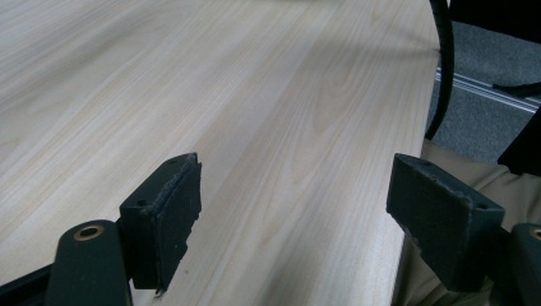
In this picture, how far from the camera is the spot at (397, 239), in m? 0.148 meters, roughly.
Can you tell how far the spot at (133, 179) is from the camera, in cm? Roughly 16.1 centimeters from the viewpoint.
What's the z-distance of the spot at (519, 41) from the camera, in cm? It's about 134.3 centimeters away.
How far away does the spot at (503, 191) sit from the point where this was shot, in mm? Around 258 millimeters.
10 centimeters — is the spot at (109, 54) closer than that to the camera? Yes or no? no
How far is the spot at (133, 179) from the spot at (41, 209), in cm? Around 4.8 centimeters.
